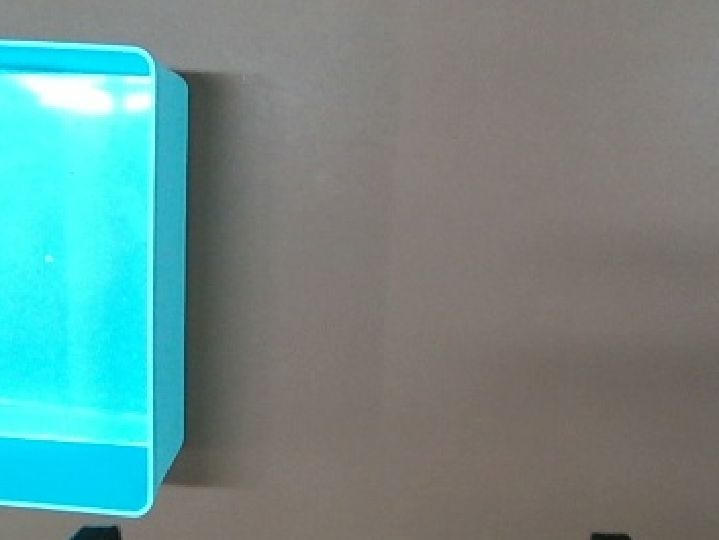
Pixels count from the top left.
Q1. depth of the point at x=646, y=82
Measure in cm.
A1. Somewhere near 58cm.

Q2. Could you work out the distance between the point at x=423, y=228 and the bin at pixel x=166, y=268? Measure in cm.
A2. 19cm or so.

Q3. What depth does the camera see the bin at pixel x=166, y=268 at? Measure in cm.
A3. Its depth is about 58cm.

